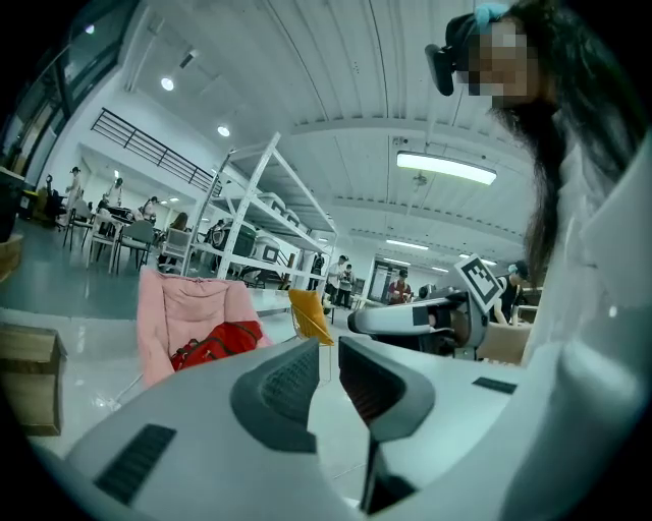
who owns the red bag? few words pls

Can't tell from the photo.

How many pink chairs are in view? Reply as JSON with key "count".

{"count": 1}

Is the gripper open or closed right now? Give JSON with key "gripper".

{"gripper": "open"}

In this picture, how far from the camera is the surface at (x=197, y=154) in m?

4.03 meters

From where this photo was taken, how far away is the spot @ (x=216, y=343) in m?

0.52 meters

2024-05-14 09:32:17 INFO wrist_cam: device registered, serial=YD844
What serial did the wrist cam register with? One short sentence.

The wrist cam registered with serial YD844.

